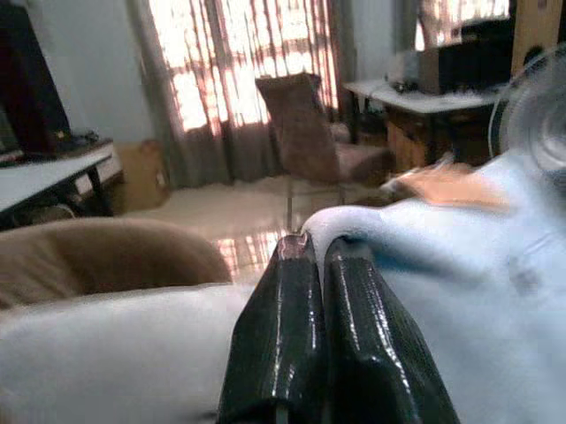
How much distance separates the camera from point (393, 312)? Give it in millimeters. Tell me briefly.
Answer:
About 65 mm.
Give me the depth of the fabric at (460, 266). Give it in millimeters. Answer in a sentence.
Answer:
The depth is 105 mm.
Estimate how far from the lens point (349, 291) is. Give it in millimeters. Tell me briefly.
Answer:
Estimated at 69 mm.
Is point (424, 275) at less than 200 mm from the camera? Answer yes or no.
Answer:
Yes.
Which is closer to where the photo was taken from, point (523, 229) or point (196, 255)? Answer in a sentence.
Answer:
Point (523, 229) is nearer the lens.
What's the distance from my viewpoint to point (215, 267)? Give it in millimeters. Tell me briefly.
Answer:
Around 840 mm.
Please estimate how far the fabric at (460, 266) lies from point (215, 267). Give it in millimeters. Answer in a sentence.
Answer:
It's about 773 mm.
